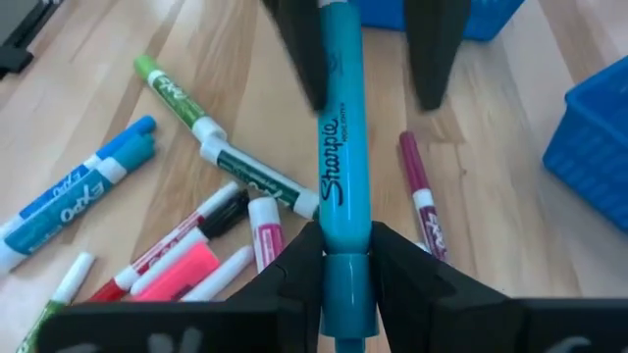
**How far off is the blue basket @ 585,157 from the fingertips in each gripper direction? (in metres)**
Right: 0.142 meters, up: 0.004 meters, forward: 0.076 meters

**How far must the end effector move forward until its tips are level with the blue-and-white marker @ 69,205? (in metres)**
~0.088 meters

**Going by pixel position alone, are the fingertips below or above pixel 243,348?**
Above

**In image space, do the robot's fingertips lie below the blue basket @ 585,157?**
Yes

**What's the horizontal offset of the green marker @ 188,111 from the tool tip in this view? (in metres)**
Left: 0.104 meters

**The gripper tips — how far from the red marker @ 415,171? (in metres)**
~0.116 meters

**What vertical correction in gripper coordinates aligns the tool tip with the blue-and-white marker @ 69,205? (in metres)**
Down: 0.032 meters

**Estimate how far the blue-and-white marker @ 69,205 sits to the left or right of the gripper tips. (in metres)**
Left: 0.169 meters

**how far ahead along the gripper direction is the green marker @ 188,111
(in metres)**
~0.140 meters

